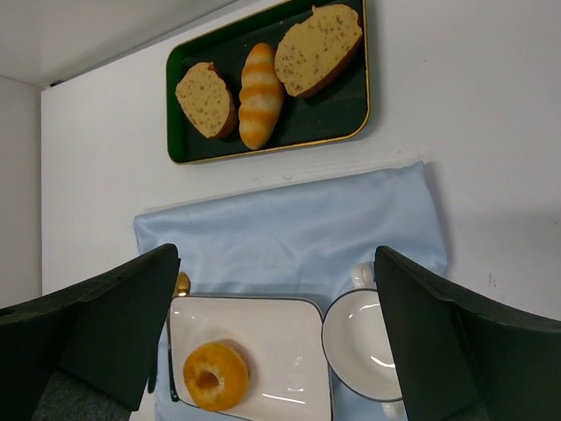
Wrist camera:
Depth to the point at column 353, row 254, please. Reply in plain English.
Somewhere near 381 mm.
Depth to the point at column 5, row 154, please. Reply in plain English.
Somewhere near 718 mm.
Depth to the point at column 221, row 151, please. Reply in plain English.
Somewhere near 490 mm.
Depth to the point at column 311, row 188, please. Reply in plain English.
Somewhere near 412 mm.
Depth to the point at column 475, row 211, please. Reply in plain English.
Somewhere near 331 mm.
